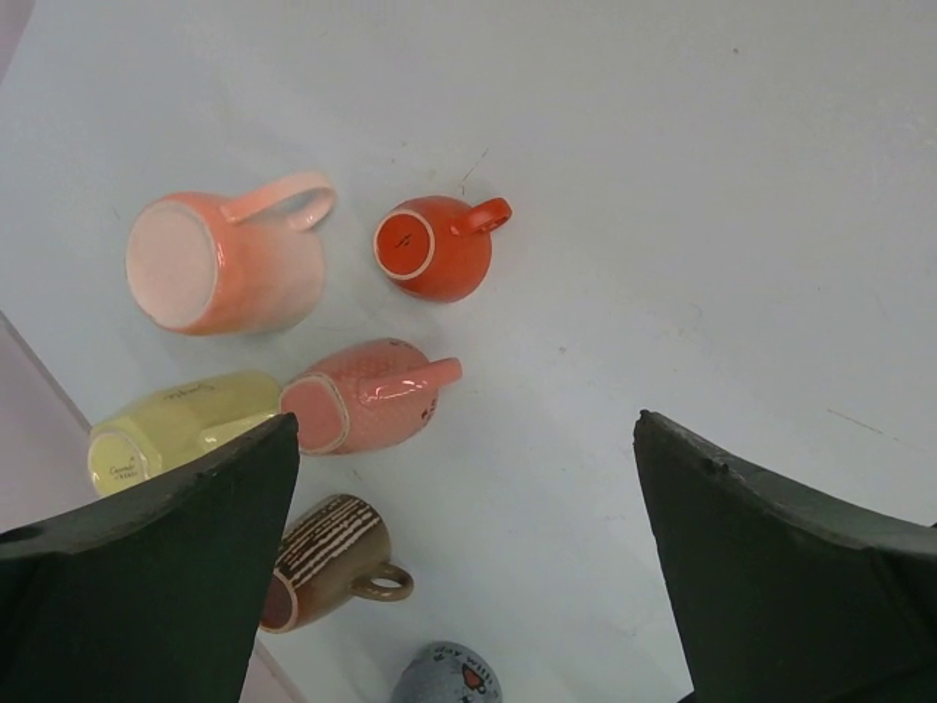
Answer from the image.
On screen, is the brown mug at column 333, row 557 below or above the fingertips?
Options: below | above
below
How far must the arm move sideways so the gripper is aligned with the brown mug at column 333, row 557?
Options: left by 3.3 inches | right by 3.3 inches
left by 3.3 inches
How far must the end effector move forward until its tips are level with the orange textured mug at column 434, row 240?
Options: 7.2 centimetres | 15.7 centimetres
15.7 centimetres
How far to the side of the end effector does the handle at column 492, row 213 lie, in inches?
right by 0.5 inches
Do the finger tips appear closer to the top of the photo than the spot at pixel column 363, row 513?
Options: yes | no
yes
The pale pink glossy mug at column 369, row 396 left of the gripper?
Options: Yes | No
Yes
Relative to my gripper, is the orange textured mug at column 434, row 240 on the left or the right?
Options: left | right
left
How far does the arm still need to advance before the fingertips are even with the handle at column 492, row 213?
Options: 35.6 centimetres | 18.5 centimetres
18.5 centimetres
